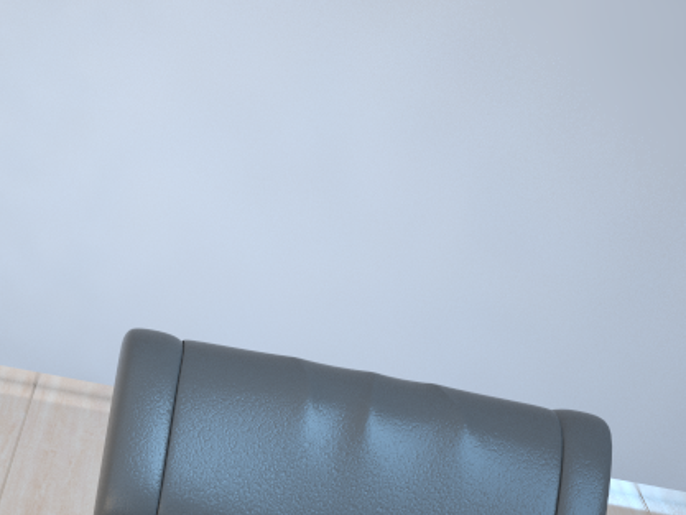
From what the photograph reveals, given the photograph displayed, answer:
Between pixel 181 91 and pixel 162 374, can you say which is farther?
pixel 181 91

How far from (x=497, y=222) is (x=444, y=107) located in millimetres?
345

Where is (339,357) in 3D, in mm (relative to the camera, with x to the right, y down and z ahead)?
(-9, 275, 3977)

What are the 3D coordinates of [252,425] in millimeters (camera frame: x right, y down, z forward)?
(-128, 237, 2043)

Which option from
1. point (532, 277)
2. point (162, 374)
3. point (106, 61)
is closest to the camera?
point (162, 374)

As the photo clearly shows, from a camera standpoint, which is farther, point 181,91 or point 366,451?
point 181,91

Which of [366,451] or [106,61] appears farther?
[106,61]

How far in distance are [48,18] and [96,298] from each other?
744mm

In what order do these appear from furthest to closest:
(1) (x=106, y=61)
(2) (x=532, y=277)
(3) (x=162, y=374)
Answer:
(2) (x=532, y=277)
(1) (x=106, y=61)
(3) (x=162, y=374)

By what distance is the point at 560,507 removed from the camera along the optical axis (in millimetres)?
2083

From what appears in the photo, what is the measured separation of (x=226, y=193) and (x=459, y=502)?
1858 mm

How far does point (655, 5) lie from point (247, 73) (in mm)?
1029

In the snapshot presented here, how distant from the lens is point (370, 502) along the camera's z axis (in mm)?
2060

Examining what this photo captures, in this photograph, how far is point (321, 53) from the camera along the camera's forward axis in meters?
3.69

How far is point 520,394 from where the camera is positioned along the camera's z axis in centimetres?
405

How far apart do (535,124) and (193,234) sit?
0.93 m

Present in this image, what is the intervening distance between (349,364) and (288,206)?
0.48 meters

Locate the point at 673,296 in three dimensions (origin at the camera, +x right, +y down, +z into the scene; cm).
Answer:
(90, 11, 397)

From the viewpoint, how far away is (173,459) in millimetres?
2004

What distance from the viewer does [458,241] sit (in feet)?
12.7

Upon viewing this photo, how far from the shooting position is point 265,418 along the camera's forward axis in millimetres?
2048

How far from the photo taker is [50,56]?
365 cm

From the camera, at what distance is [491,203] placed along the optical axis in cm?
385
